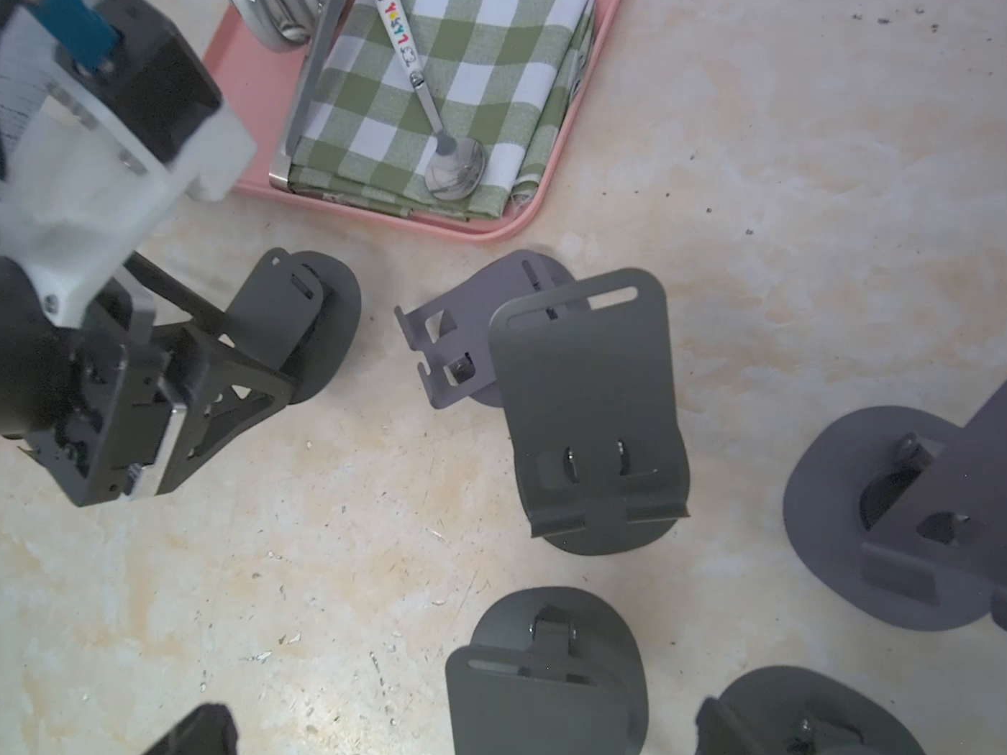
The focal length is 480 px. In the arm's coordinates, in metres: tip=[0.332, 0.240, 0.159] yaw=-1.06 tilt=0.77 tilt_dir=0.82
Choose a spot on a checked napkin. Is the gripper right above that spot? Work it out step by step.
Checked napkin: at (502, 35)
Where the gripper would land: (527, 662)
Gap right in the image ≈ -0.017 m
Gap up in the image ≈ 0.326 m
Image right, in the arm's axes = (cos(yaw), sin(yaw)) = (cos(-1.06), sin(-1.06)) = (0.489, -0.872)
Image up, in the arm's axes = (-sin(yaw), cos(yaw)) = (0.872, 0.489)
Move = gap right × image right + gap up × image up = -0.017 × (0.489, -0.872) + 0.326 × (0.872, 0.489) = (0.276, 0.174) m
Target = tip + move = (0.332, 0.240) + (0.276, 0.174) = (0.608, 0.414) m
Distance to move = √(0.276² + 0.174²) = 0.326 m
Lined up (within 0.02 m)? 0.326 ≥ 0.02, so no
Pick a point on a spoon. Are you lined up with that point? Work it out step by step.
Spoon: at (454, 170)
Where the gripper would land: (527, 662)
Gap right in the image ≈ -0.045 m
Gap up in the image ≈ 0.236 m
Image right, in the arm's axes = (cos(yaw), sin(yaw)) = (cos(-1.06), sin(-1.06)) = (0.489, -0.872)
Image up, in the arm's axes = (-sin(yaw), cos(yaw)) = (0.872, 0.489)
Move = gap right × image right + gap up × image up = -0.045 × (0.489, -0.872) + 0.236 × (0.872, 0.489) = (0.184, 0.155) m
Target = tip + move = (0.332, 0.240) + (0.184, 0.155) = (0.516, 0.395) m
Distance to move = √(0.184² + 0.155²) = 0.241 m
Lined up (within 0.02 m)? 0.241 ≥ 0.02, so no
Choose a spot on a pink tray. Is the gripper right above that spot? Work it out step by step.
Pink tray: at (257, 74)
Where the gripper would land: (527, 662)
Gap right in the image ≈ -0.210 m
Gap up in the image ≈ 0.371 m
Image right, in the arm's axes = (cos(yaw), sin(yaw)) = (cos(-1.06), sin(-1.06)) = (0.489, -0.872)
Image up, in the arm's axes = (-sin(yaw), cos(yaw)) = (0.872, 0.489)
Move = gap right × image right + gap up × image up = -0.210 × (0.489, -0.872) + 0.371 × (0.872, 0.489) = (0.221, 0.365) m
Target = tip + move = (0.332, 0.240) + (0.221, 0.365) = (0.553, 0.605) m
Distance to move = √(0.221² + 0.365²) = 0.427 m
Lined up (within 0.02 m)? 0.427 ≥ 0.02, so no
